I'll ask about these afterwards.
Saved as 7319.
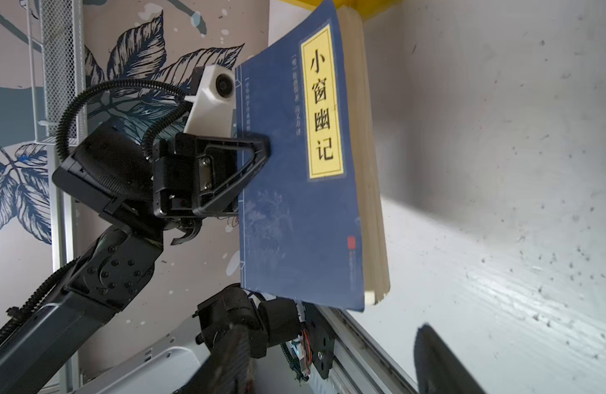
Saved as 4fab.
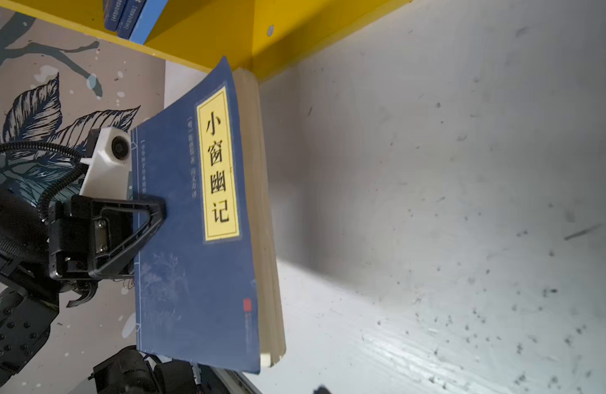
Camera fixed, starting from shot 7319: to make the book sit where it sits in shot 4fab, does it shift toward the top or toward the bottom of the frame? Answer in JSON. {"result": "toward the bottom"}
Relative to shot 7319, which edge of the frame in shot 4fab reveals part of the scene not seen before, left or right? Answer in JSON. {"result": "right"}
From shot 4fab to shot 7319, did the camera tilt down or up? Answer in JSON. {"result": "down"}
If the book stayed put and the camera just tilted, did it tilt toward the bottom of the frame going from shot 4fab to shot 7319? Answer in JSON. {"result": "yes"}
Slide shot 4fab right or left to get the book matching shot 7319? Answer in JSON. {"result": "right"}
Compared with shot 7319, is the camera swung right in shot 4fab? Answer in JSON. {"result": "yes"}
